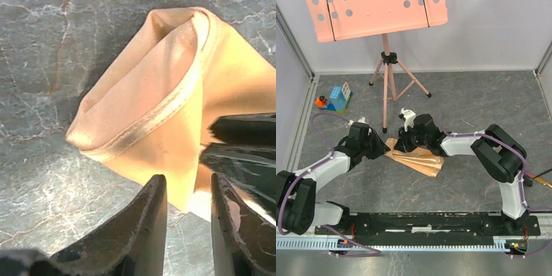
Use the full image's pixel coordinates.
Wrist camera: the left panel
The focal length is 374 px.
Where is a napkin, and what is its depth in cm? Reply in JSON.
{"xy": [166, 101], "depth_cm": 14.6}
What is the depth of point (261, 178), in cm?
16.0
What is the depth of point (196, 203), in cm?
18.3
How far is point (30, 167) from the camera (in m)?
0.155
